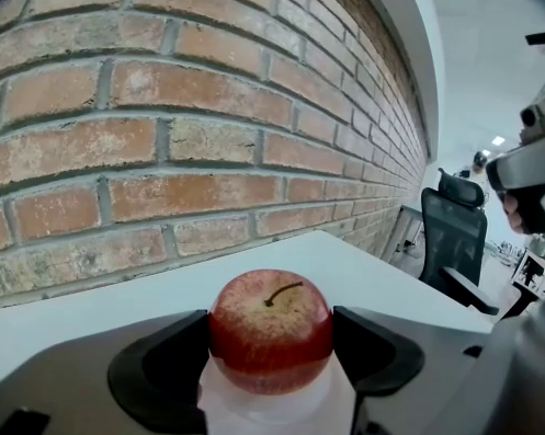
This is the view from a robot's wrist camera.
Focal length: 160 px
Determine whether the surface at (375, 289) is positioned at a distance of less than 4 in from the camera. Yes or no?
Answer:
no
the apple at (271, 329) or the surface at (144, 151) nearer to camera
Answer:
the apple at (271, 329)
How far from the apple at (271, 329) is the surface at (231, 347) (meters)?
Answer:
approximately 0.02 m
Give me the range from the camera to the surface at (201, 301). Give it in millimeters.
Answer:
approximately 152 mm
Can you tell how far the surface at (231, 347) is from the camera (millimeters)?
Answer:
approximately 69 mm
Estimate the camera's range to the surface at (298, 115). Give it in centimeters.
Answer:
approximately 24 cm
